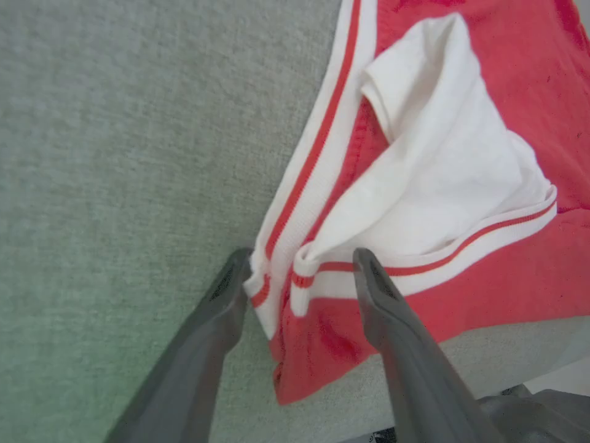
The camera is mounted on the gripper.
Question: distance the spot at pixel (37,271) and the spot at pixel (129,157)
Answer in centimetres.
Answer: 4

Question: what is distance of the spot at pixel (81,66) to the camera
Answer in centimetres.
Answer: 8

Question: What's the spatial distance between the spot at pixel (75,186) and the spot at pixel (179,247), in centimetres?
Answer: 3

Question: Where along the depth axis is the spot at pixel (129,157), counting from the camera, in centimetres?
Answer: 8

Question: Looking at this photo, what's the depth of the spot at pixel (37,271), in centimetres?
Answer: 8

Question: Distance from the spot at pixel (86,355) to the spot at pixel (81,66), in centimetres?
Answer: 8

